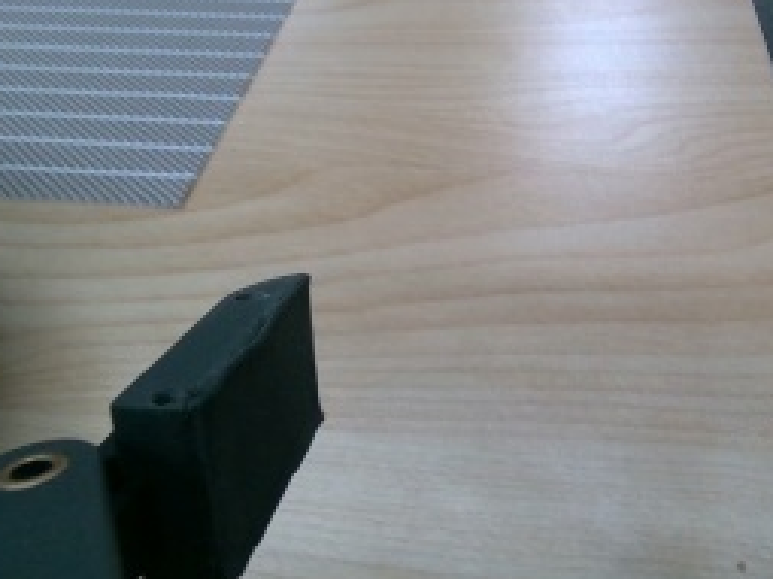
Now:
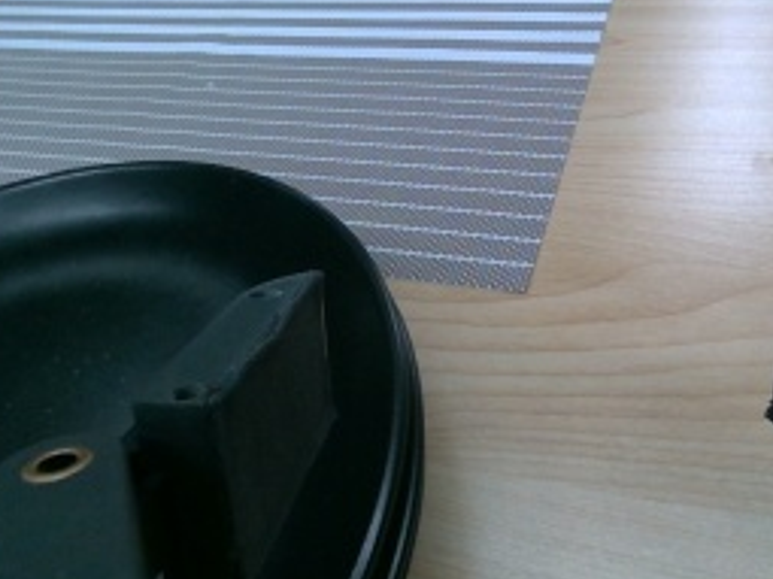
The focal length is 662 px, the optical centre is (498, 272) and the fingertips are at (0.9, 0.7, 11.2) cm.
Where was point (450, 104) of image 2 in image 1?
[137, 0]
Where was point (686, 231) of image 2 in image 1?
[379, 130]
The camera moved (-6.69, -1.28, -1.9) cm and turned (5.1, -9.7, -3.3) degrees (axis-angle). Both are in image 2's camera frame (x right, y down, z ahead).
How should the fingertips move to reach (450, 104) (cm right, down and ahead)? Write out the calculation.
In image 1: (137, 0)
Lens distortion: small
Corrected for the turn = (137, 0) rotated by (-5.1, 9.7, 3.3) degrees = (292, 68)
Parallax in x = 292 - 450 = -158 px
Pixels from centre = 292 - 498 = -206 px
Depth = (focal length * move right - pixels from centre * move ahead) / parallax = (662 * (-6.69) - (-206) * (-1.9)) / (-158) = (-4428.78 - 391.4) / (-158) = -4820.18 / (-158) = 30.5 cm
Right of the camera = (x - centre x) * depth / focal length = (450 - 498) * 30.5 / 662 = -2.2 cm
Down from the camera = (y - centre y) * depth / focal length = (104 - 272) * 30.5 / 662 = -7.7 cm
Offset = (right, down, depth) - fingertips = (-2.2, -7.7, 30.5) - (0.9, 0.7, 11.2) = (-3.1, -8.4, 19.3) cm
Would the fingertips close on that exact spot? no
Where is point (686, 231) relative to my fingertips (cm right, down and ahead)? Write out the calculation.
In image 1: (379, 130)
Lens distortion: small
Corrected for the turn = (379, 130) rotated by (-5.1, 9.7, 3.3) degrees = (500, 189)
Parallax in x = 500 - 686 = -186 px
Pixels from centre = 500 - 498 = 2 px
Depth = (focal length * move right - pixels from centre * move ahead) / parallax = (662 * (-6.69) - 2 * (-1.9)) / (-186) = (-4428.78 - (-3.8)) / (-186) = -4424.98 / (-186) = 23.8 cm
Right of the camera = (x - centre x) * depth / focal length = (686 - 498) * 23.8 / 662 = 6.8 cm
Down from the camera = (y - centre y) * depth / focal length = (231 - 272) * 23.8 / 662 = -1.5 cm
Offset = (right, down, depth) - fingertips = (6.8, -1.5, 23.8) - (0.9, 0.7, 11.2) = (5.9, -2.2, 12.6) cm
Would the fingertips close on that exact spot? no
